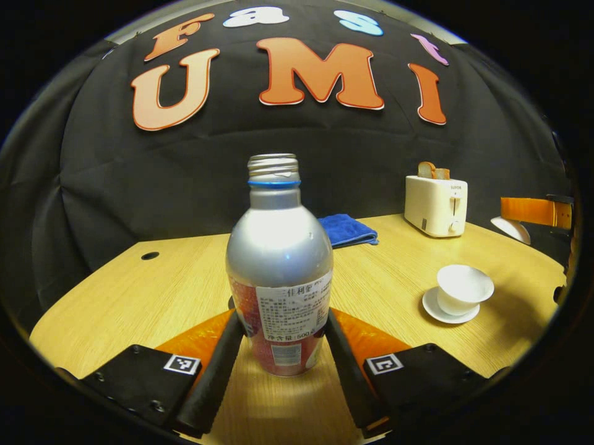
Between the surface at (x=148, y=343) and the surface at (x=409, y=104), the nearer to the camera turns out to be the surface at (x=148, y=343).
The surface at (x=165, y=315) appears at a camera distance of 0.198 metres.
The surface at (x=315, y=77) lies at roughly 0.387 metres from the camera.
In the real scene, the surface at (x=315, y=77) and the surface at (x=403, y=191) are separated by 0.472 metres, point to point.
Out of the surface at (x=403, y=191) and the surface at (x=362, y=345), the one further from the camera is the surface at (x=403, y=191).
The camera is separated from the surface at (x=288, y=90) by 0.397 metres.
